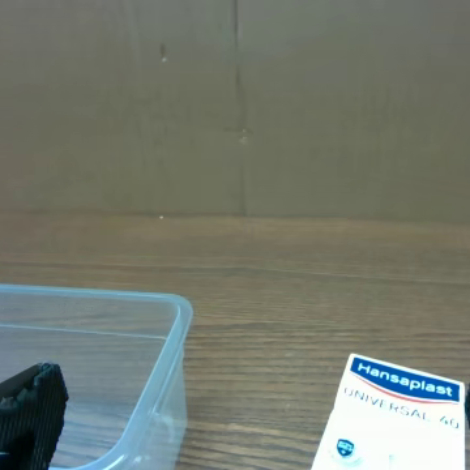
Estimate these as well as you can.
What's the forward offset of the white Hansaplast box at (396, 428) from the fingertips along the tool axis? Something like 11.4 centimeters.
Compute the lateral displacement of the white Hansaplast box at (396, 428) from the center of the fingertips. Looks like 8.3 centimeters right.
To aim at the white Hansaplast box at (396, 428), must I shift up or down in what my camera sees? The answer is down.
